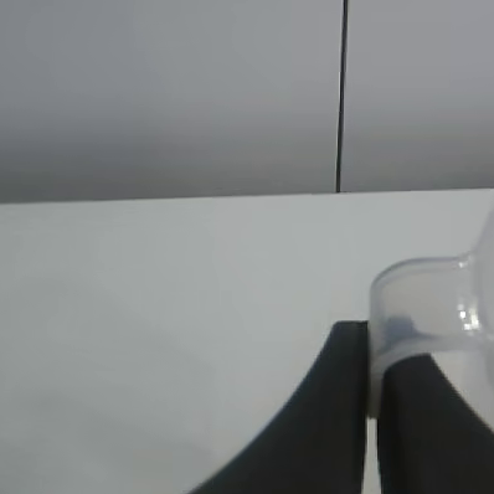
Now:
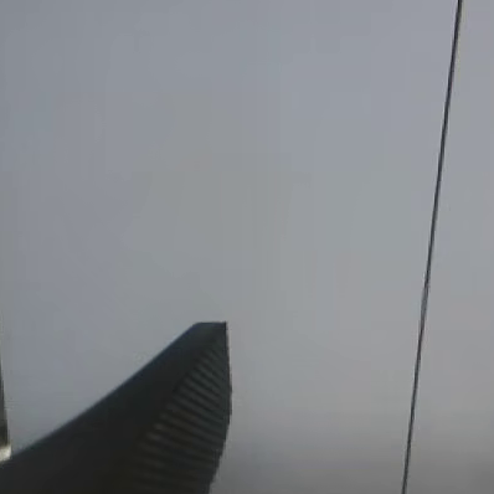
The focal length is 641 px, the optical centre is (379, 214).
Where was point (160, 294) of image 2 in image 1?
out of view
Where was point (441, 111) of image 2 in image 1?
out of view
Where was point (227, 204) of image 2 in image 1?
out of view
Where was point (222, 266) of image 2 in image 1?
out of view
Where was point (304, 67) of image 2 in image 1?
out of view
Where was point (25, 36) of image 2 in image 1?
out of view
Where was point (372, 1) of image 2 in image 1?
out of view
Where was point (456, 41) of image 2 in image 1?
out of view
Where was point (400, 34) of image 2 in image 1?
out of view
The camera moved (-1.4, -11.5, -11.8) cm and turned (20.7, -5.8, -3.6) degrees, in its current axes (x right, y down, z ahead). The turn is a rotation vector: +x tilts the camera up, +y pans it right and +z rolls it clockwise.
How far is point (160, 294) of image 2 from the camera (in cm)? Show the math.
Same point in image 1: out of view, so can't triangulate
Depth by eye ≈ 56.2 cm
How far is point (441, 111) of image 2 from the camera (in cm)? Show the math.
Same point in image 1: out of view, so can't triangulate
Depth by eye ≈ 50.5 cm
